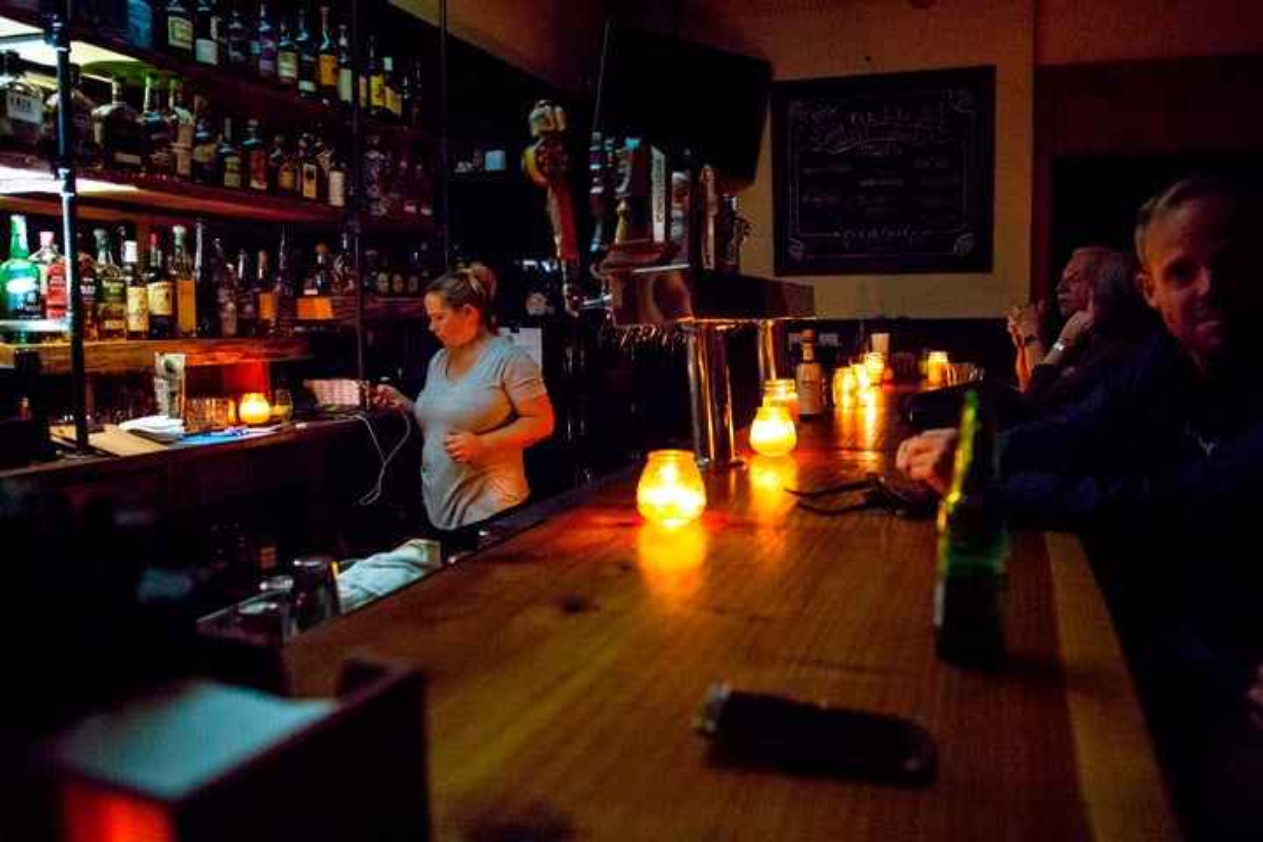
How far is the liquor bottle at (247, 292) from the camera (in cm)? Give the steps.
Edges: (246, 249), (248, 336)
Actual size ≈ 31.4 cm
Size in the image = √((248 − 246)² + (336 − 249)²) = 87 px
Focal length ≈ 1000 px
Distance = focal length × actual size / size in the image = 1000 × 31.4 / 87 = 360.9 cm
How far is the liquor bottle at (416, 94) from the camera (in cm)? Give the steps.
Edges: (416, 61), (419, 128)
Actual size ≈ 28.5 cm
Size in the image = √((419 − 416)² + (128 − 61)²) = 67 px
Distance = focal length × actual size / size in the image = 1000 × 28.5 / 67 = 425.4 cm
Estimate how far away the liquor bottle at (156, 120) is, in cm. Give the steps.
Edges: (156, 79), (159, 175)
Actual size ≈ 29.4 cm
Size in the image = √((159 − 156)² + (175 − 79)²) = 96 px
Distance = focal length × actual size / size in the image = 1000 × 29.4 / 96 = 306.2 cm
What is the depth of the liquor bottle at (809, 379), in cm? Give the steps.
Edges: (804, 330), (815, 418)
Actual size ≈ 29.4 cm
Size in the image = √((815 − 804)² + (418 − 330)²) = 89 px
Distance = focal length × actual size / size in the image = 1000 × 29.4 / 89 = 330.3 cm
